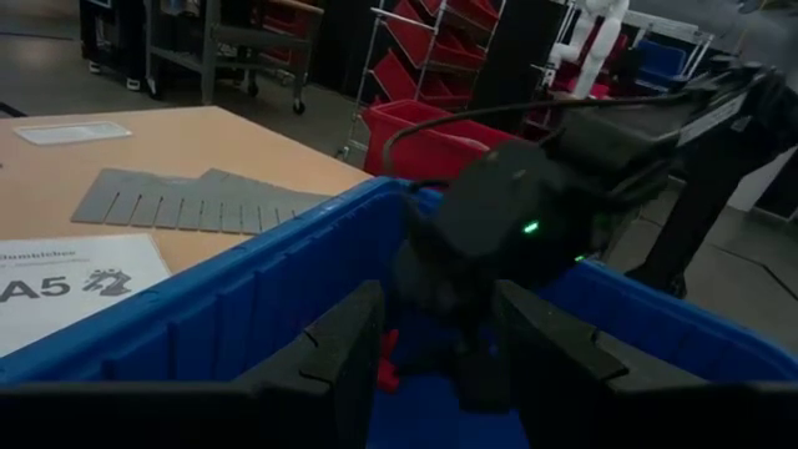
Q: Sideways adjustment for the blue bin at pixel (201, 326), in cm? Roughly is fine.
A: About 12cm left, I think.
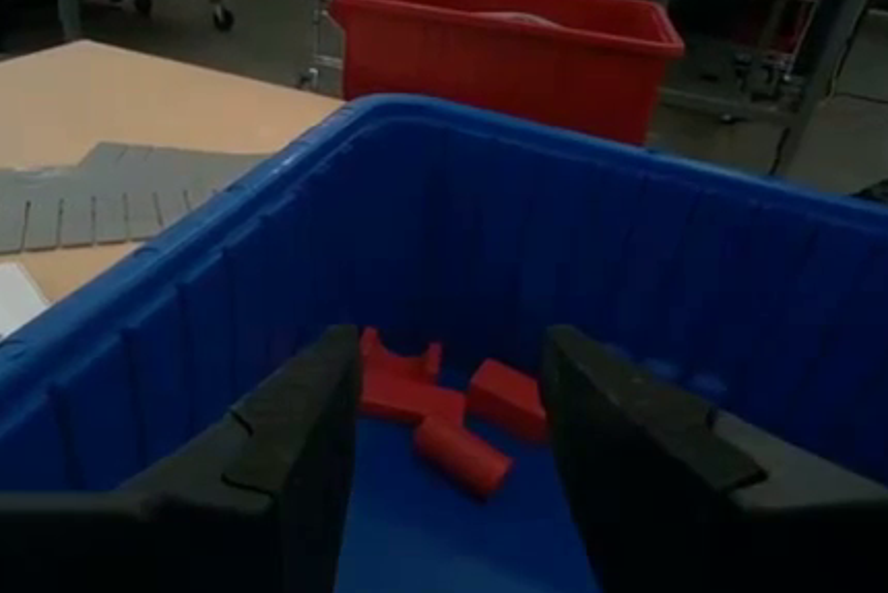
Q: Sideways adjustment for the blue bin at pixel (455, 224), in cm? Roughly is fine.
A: About 3cm right, I think.
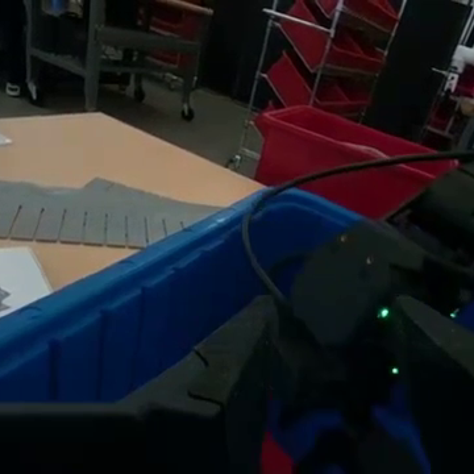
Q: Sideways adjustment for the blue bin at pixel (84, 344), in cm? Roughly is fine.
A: About 12cm left, I think.
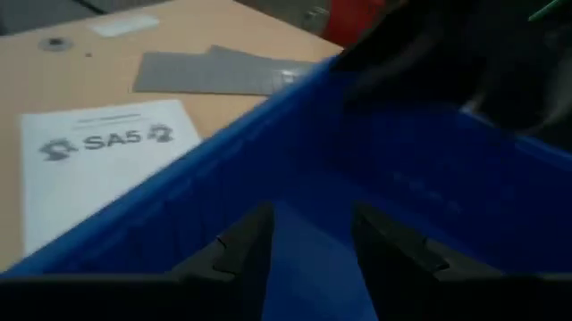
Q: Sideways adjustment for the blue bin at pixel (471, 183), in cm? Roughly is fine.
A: About 23cm right, I think.
